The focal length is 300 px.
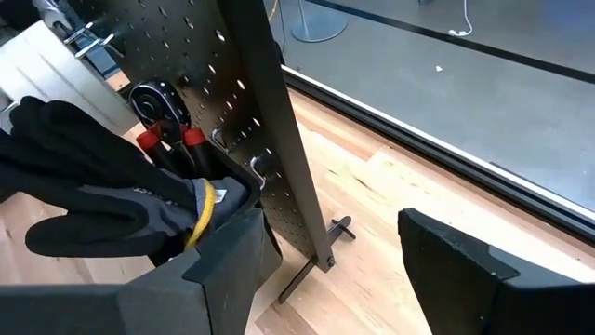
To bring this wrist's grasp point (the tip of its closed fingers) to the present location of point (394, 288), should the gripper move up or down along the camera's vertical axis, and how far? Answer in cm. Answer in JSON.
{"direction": "down", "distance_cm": 11.9}

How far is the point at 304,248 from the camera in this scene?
0.34 m

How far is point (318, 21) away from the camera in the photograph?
2313mm

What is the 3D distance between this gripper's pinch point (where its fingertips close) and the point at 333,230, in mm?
299

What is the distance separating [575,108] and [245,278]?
1.94m

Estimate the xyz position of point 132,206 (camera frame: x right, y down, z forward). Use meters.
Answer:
(-0.107, 0.023, 0.188)

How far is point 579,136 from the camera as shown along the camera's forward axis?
1.36 meters

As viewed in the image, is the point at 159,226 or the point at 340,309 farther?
the point at 340,309

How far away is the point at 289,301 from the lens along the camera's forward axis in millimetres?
361

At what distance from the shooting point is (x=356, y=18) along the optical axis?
2.27 metres

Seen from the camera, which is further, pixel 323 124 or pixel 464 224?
pixel 323 124

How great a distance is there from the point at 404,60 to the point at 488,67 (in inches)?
18.49

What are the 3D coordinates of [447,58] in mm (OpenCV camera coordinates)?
(880, -677, 1821)

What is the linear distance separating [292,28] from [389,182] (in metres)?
2.16

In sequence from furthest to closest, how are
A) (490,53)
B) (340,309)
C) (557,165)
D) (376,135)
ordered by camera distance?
1. (490,53)
2. (557,165)
3. (376,135)
4. (340,309)

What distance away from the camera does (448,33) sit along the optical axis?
1.96m

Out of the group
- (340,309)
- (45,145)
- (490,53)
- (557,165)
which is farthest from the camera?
(490,53)

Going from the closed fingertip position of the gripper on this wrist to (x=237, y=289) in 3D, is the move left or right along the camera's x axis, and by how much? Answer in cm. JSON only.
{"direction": "left", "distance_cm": 2.7}

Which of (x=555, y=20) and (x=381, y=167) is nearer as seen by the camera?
(x=381, y=167)

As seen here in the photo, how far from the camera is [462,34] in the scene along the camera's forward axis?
192.1 centimetres

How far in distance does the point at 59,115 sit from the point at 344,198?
0.33 m

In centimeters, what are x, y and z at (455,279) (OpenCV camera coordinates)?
(3.7, 2.7, 7.2)

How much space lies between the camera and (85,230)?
18.1 centimetres

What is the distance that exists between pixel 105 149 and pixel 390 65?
193.1cm

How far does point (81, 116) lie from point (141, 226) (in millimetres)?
79

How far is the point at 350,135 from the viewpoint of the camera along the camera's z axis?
49.6 cm

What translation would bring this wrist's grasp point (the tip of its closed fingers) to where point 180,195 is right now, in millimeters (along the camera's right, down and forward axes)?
(-94, 0, 95)
